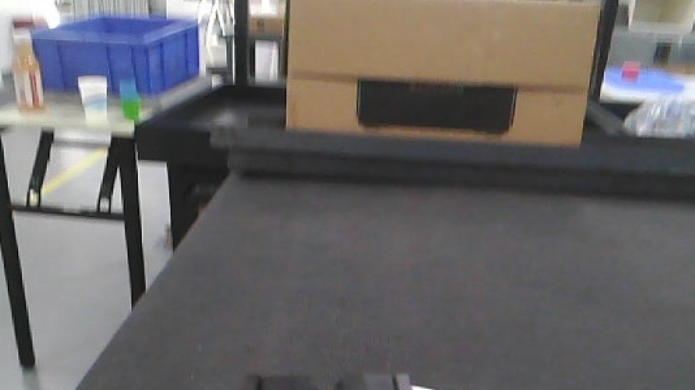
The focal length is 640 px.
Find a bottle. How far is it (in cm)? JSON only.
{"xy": [26, 68], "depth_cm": 162.4}
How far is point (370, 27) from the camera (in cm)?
100.1
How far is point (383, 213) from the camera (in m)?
0.920
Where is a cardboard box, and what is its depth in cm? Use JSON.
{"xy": [431, 65], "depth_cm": 100.9}
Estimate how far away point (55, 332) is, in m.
2.075
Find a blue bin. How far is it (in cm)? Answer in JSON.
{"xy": [154, 50], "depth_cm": 174.9}
